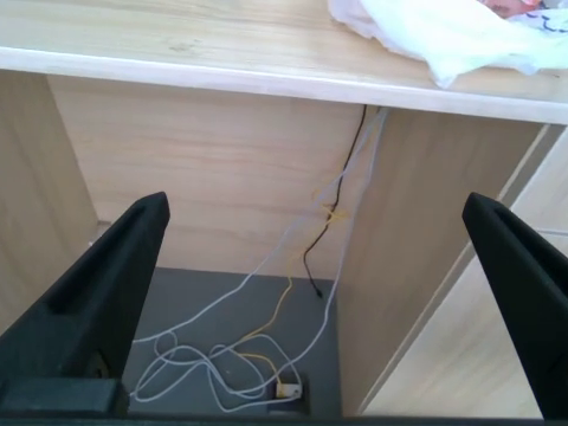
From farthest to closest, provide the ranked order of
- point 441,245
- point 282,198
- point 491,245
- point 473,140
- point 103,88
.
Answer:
point 282,198 > point 103,88 > point 441,245 > point 473,140 > point 491,245

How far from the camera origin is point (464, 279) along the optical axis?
0.49 metres

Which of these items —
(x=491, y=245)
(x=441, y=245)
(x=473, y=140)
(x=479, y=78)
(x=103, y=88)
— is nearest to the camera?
(x=491, y=245)

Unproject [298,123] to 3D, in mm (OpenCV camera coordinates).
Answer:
(35, -204, 909)

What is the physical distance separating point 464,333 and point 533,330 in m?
0.56

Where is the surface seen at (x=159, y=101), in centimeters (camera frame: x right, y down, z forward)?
(-27.7, -24.7, 87.8)

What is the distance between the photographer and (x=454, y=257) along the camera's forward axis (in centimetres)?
51.0

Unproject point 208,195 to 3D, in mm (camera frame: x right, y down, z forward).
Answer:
(-204, -44, 1073)

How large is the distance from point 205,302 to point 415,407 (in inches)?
26.91

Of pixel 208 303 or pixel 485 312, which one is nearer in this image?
pixel 485 312

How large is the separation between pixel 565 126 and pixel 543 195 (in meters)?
0.08

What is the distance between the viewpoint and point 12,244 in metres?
0.77

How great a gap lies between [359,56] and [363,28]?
0.05 m

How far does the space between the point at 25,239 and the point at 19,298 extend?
0.399 feet

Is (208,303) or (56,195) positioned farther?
(208,303)

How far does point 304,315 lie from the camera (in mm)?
1221

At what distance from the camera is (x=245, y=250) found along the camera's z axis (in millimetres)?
1228

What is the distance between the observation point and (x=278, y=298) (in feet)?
4.11

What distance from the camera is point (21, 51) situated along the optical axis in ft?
0.93

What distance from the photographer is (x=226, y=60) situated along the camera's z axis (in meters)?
0.31

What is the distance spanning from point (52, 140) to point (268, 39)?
728mm

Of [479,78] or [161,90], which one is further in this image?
[161,90]

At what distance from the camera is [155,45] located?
31.4cm
